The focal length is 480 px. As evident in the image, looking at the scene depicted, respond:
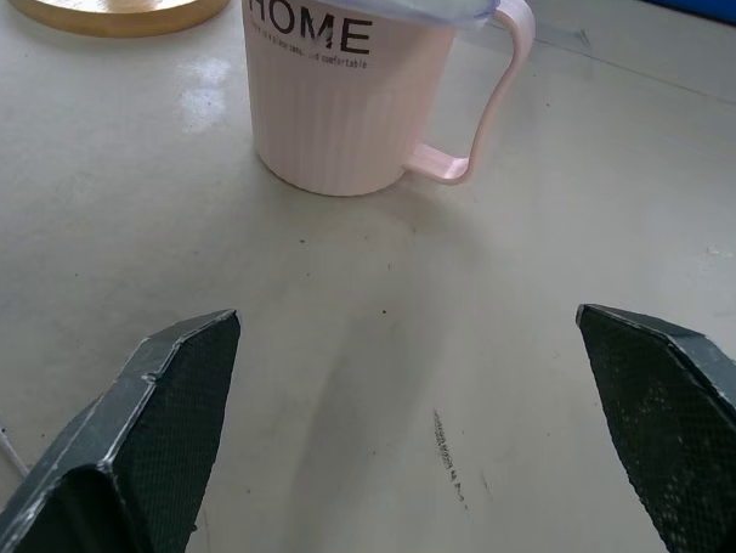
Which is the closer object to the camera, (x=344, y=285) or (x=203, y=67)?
(x=344, y=285)

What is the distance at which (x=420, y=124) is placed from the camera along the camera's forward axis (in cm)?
18.6

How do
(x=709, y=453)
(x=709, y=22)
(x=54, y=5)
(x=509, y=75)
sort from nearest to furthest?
(x=709, y=453), (x=509, y=75), (x=54, y=5), (x=709, y=22)

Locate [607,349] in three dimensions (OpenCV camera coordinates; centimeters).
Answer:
(4.6, 1.4, 9.2)

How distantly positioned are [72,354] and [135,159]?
8.9 centimetres

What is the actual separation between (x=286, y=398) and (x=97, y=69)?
191 mm

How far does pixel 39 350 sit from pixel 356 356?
3.82 inches

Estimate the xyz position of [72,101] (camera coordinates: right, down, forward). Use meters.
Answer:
(-0.133, -0.079, 0.211)

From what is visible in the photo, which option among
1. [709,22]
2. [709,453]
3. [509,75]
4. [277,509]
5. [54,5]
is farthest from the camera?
[709,22]

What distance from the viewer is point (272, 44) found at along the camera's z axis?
15.3 centimetres

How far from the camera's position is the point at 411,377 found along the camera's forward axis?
0.154 metres

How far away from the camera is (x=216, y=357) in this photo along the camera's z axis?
0.289 ft

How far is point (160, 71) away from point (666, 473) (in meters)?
0.253

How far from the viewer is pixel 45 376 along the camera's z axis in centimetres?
13.8

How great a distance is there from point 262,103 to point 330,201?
45 mm

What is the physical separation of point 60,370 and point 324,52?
0.410ft

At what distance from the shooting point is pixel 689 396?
0.069 meters

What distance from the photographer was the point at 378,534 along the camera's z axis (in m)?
0.126

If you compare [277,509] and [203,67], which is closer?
[277,509]

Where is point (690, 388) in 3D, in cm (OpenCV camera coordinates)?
(4.6, 1.6, 6.9)

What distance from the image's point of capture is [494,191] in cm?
20.8

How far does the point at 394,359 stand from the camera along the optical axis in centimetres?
15.7
